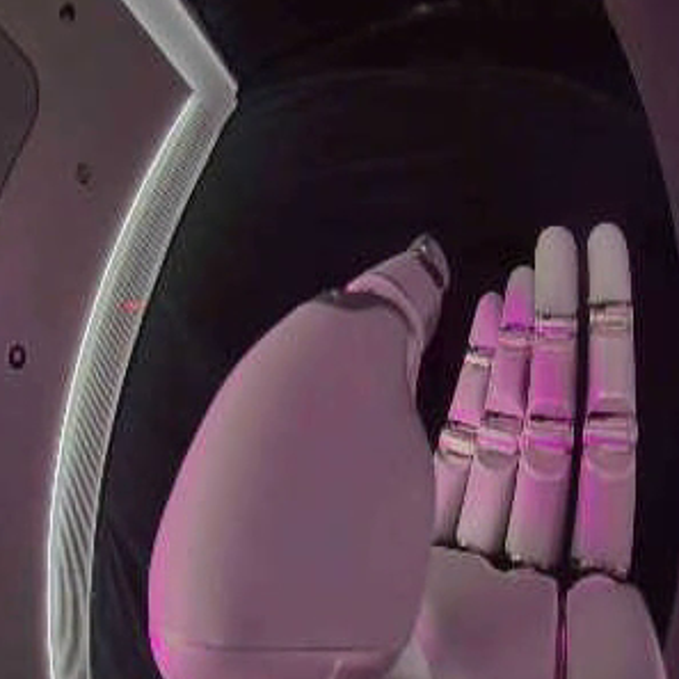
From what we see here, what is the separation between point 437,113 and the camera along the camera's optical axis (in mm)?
777

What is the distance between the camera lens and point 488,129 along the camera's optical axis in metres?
0.672

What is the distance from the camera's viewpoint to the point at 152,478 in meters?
0.749

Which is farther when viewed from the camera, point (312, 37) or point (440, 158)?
point (312, 37)

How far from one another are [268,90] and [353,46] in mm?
457

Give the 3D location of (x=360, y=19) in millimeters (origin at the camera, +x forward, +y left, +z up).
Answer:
(1079, -40, 1104)

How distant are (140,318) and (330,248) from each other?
75.7cm

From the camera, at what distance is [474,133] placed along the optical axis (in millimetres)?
689

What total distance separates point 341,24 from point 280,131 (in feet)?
1.687

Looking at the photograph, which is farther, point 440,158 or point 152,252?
point 152,252

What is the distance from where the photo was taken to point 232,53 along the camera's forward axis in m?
1.325

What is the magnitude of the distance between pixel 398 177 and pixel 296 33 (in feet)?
3.305

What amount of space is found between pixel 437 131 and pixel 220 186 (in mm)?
838

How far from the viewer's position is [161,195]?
1151mm

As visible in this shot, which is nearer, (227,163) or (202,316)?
(202,316)

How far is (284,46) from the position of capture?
4.160ft

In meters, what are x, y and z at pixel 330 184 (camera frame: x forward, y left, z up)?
(0.860, 0.034, 0.357)

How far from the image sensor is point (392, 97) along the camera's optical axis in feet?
2.939

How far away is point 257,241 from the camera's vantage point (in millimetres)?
905

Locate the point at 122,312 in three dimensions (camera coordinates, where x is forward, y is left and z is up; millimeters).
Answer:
(978, 780, 86)

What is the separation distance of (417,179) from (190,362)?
0.719 metres
